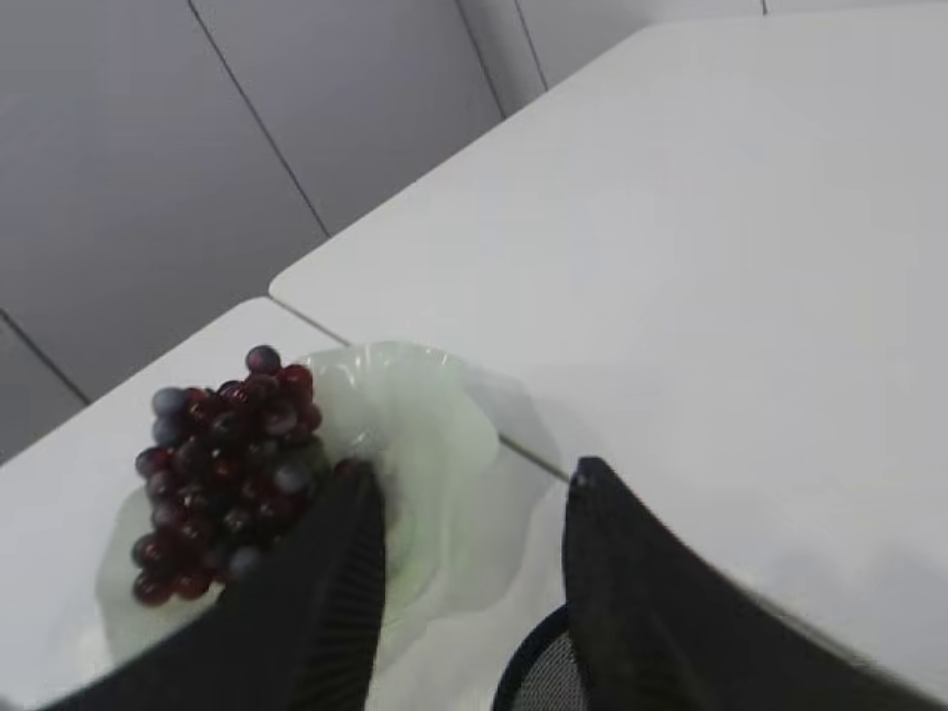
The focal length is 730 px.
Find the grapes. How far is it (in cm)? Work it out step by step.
Position in the image: (222, 476)
Edges: (139, 476), (322, 476)
Size in the image = 322 - 139 = 183 px
True size ~ 9.2 cm
Distance from the camera = focal length * true size / size in the image = 730 * 9.2 / 183 = 36.7 cm
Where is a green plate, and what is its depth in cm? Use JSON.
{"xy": [430, 445], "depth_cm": 41.2}
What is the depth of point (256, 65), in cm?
97.0
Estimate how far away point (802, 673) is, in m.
0.064
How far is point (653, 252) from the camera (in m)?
0.508
